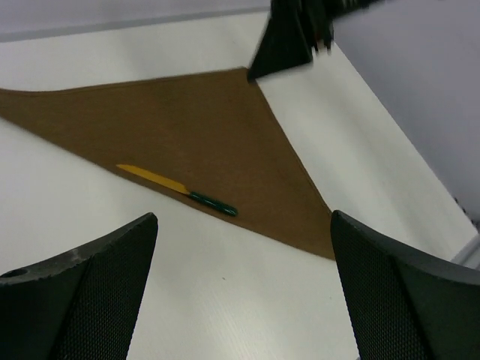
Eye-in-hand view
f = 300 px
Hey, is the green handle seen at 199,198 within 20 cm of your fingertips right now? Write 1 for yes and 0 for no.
0

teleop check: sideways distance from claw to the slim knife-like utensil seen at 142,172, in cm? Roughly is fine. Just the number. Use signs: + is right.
-15

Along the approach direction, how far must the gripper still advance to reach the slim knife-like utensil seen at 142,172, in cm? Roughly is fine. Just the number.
22

